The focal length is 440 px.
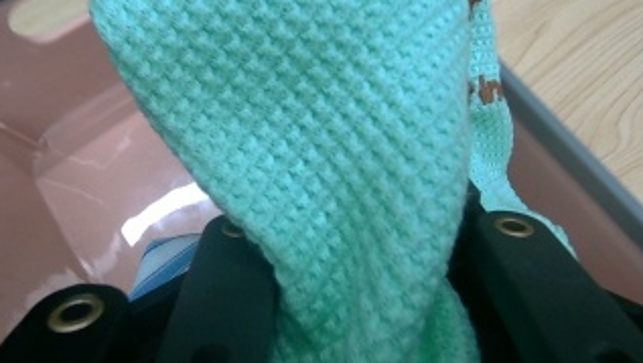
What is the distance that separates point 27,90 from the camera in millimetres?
211

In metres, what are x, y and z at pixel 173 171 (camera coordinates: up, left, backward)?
(0.006, 0.079, -0.234)

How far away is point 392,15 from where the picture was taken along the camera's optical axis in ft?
0.22

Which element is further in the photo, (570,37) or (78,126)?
(570,37)

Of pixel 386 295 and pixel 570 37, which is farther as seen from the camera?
pixel 570 37

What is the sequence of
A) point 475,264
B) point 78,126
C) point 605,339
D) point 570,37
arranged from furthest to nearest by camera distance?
point 570,37 → point 78,126 → point 475,264 → point 605,339

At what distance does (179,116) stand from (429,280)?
45 millimetres

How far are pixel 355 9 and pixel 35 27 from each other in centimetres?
18.5

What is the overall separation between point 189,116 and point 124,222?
0.598 feet

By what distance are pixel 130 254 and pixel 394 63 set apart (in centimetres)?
19.8

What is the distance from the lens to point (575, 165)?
233 millimetres

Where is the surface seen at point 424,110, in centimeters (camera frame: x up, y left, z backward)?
(1.1, -1.6, -6.7)

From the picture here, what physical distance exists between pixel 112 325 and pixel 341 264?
0.04m

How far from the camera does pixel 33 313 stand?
0.06m

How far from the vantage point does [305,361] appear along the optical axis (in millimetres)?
75

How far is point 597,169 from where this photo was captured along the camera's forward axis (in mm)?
234

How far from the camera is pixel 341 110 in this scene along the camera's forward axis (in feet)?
0.22

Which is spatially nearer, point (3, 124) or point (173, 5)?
point (173, 5)

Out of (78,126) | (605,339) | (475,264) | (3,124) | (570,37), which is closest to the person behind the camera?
(605,339)

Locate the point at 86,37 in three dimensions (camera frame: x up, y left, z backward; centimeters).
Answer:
(7.0, 11.4, -20.7)

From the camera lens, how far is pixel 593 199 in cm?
23.2

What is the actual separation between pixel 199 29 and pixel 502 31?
0.24 metres

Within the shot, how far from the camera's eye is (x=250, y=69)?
66 millimetres
